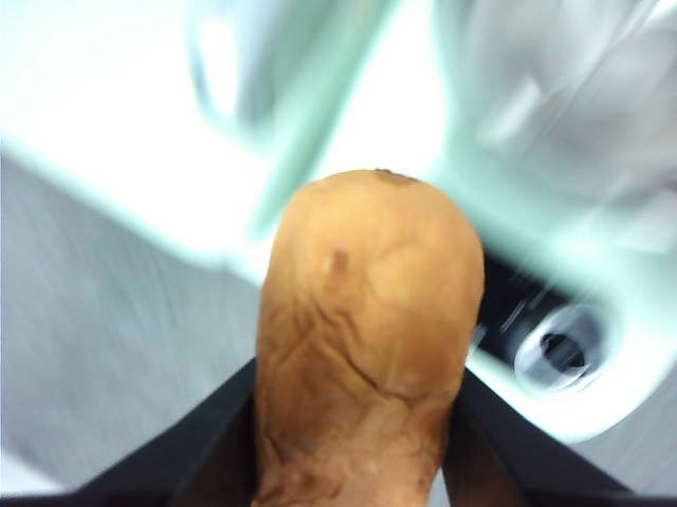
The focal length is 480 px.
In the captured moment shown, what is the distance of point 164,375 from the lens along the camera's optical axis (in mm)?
310

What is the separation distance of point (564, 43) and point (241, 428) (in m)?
0.200

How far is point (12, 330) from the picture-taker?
321mm

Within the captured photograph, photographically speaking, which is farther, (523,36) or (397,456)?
(523,36)

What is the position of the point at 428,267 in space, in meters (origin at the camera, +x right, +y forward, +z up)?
(0.016, 0.091, -0.003)

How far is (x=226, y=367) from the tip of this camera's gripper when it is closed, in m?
0.202

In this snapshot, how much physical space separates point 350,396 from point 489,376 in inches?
6.14

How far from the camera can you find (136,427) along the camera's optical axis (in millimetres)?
316

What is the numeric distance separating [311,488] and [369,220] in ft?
0.173

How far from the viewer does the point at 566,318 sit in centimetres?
21.8

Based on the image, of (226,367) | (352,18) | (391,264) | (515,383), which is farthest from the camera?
(226,367)

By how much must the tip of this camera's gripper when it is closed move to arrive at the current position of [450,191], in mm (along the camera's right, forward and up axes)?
(46, 96, 57)

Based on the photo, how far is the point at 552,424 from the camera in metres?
0.228

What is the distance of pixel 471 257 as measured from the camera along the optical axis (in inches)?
3.84

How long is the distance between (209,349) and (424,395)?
237mm

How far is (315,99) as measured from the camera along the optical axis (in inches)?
8.26

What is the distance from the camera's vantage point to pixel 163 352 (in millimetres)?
309

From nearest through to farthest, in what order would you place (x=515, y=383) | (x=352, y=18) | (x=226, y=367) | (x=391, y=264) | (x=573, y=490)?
1. (x=573, y=490)
2. (x=391, y=264)
3. (x=352, y=18)
4. (x=515, y=383)
5. (x=226, y=367)

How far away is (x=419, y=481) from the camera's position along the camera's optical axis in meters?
0.098

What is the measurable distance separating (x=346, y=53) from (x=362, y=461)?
0.171 metres

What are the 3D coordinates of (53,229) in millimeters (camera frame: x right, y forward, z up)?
(-190, 310, 14)

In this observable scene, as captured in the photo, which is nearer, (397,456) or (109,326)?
(397,456)

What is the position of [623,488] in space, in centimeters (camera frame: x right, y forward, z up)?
(3.9, 6.7, -3.4)

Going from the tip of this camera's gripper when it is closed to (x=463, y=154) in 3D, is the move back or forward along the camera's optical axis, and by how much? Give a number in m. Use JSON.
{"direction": "forward", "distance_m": 0.096}

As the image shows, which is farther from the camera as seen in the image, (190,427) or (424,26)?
(424,26)

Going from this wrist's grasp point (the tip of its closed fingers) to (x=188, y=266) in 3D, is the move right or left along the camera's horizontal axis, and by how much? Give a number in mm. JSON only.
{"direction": "left", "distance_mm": 101}
